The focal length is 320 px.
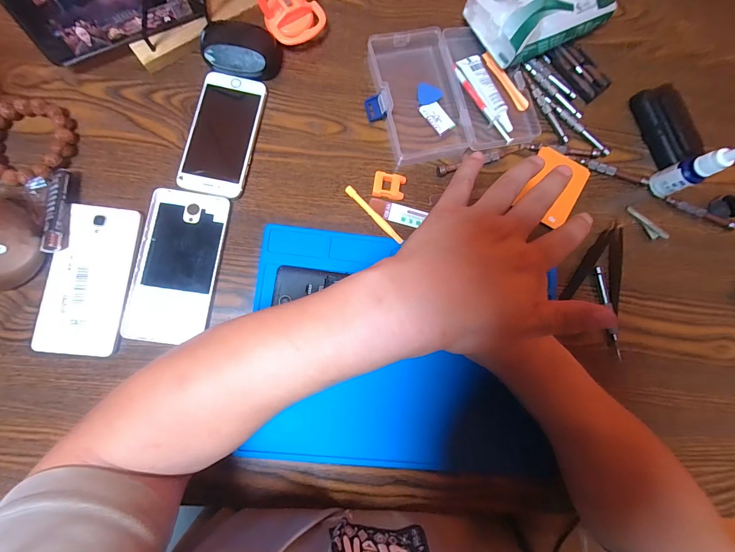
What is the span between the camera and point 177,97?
1.151 ft

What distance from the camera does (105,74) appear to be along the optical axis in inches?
13.73

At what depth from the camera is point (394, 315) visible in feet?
0.61

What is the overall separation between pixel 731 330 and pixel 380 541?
450mm

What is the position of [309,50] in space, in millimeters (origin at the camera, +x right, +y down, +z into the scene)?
(-67, -263, 377)

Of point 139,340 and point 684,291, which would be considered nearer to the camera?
point 139,340

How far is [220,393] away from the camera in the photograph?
19.6 cm

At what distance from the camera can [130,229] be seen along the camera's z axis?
12.60 inches

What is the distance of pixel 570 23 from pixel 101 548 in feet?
2.03

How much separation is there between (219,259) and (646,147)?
0.52 meters

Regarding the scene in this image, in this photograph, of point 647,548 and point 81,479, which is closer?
point 81,479

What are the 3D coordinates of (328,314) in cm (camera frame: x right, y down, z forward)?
(-2.3, 2.3, 19.6)

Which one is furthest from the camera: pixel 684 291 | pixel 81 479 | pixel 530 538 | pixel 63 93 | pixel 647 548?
pixel 530 538

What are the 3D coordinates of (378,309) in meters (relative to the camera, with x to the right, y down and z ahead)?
(0.006, 0.020, 0.188)

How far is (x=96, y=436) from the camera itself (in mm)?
201

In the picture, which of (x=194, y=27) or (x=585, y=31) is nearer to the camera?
(x=194, y=27)

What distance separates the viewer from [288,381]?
193mm

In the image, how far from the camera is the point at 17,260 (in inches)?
11.62

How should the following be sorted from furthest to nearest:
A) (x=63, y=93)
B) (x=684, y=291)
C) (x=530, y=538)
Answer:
(x=530, y=538) → (x=684, y=291) → (x=63, y=93)

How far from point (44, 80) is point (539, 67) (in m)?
0.56

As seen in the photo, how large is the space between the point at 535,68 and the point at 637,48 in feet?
0.53

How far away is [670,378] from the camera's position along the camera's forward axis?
36.4cm

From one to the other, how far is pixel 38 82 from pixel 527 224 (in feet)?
1.67
